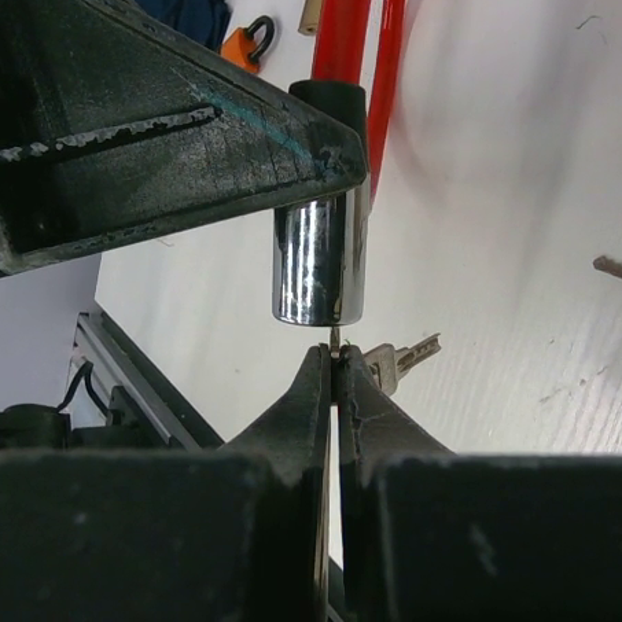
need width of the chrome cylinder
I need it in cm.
2.3

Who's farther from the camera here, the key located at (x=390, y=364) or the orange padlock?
orange padlock

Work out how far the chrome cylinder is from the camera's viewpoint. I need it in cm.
13.0

